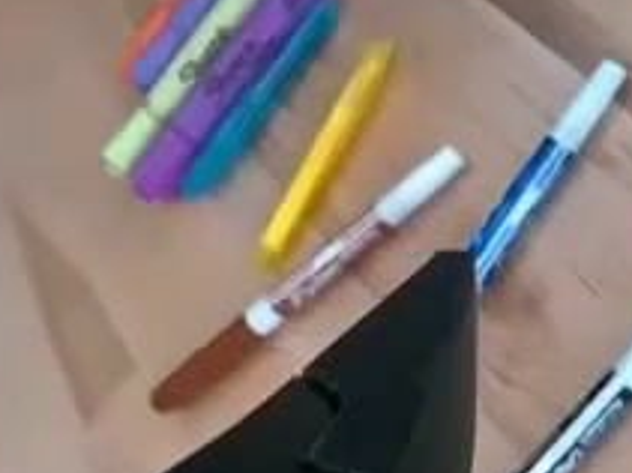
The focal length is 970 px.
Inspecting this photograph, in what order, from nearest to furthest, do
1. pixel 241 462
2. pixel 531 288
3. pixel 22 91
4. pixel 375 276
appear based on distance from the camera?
pixel 241 462
pixel 531 288
pixel 375 276
pixel 22 91

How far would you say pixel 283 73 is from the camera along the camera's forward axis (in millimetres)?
358

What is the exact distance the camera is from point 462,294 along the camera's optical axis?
0.093 meters

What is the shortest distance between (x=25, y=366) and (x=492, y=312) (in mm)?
203

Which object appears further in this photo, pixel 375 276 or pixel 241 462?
pixel 375 276

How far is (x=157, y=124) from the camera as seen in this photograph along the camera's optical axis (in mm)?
378

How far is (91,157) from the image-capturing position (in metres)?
0.417

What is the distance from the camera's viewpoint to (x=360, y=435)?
2.67 inches

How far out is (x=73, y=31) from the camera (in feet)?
1.458

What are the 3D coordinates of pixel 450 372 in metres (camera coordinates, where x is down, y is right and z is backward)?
(0.011, 0.012, -0.082)

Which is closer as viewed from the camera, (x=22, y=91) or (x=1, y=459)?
(x=1, y=459)

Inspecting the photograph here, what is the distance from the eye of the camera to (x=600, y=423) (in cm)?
25.8

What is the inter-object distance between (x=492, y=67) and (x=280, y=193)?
90 millimetres

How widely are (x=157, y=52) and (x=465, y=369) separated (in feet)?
1.040

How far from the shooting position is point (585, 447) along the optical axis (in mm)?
262

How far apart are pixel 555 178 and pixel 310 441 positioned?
0.749 ft

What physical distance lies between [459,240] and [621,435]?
0.256ft

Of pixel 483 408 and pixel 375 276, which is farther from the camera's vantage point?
pixel 375 276

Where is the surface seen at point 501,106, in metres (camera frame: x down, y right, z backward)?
(-0.041, 0.060, -0.305)

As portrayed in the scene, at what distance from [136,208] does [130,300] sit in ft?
0.118

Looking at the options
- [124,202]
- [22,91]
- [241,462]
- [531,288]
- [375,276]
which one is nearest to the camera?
[241,462]

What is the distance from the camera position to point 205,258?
0.367 m

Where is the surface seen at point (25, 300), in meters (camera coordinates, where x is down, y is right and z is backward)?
(0.024, -0.112, -0.419)
